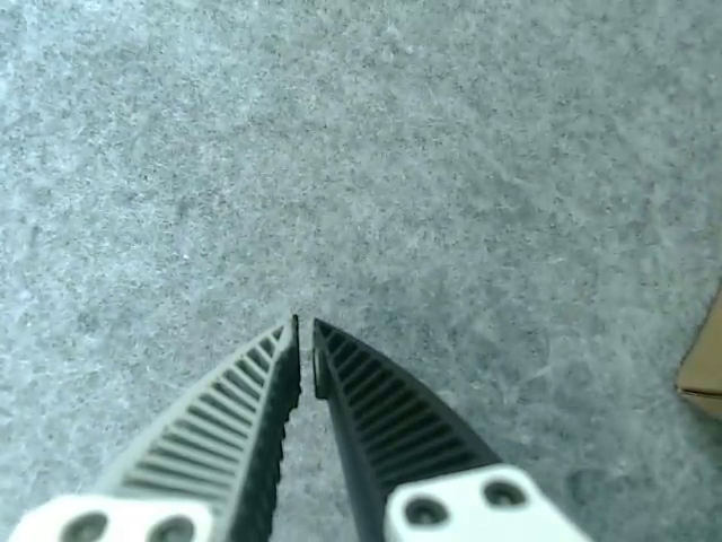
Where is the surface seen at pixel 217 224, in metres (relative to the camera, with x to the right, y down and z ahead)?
(-0.053, -0.019, 0.188)

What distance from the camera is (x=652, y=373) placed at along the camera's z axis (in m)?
0.194

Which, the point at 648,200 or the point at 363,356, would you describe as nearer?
the point at 363,356

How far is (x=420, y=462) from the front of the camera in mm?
86

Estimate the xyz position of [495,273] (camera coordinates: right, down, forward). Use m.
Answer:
(0.052, 0.000, 0.194)

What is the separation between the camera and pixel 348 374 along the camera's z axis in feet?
0.373

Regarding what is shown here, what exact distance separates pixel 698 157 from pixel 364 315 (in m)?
0.152

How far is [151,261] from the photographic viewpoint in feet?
0.603

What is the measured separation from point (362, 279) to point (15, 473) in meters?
0.134

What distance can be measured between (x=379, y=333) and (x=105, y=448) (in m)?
0.102

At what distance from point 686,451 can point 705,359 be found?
0.035 meters

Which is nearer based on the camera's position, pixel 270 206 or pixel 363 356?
pixel 363 356

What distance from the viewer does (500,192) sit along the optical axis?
0.198 m

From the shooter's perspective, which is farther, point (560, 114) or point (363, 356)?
point (560, 114)

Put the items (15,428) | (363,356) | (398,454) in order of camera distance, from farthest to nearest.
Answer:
(15,428), (363,356), (398,454)

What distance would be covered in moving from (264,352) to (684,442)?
0.167 metres

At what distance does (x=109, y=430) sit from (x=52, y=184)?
8.9 centimetres

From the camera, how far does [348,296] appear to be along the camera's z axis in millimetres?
188

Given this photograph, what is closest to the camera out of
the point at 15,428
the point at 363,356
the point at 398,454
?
the point at 398,454

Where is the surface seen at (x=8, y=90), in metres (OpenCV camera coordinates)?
(-0.129, -0.067, 0.185)

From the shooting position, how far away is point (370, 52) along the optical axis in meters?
0.201

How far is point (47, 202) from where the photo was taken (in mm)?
182

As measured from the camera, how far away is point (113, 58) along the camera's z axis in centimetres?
19.2
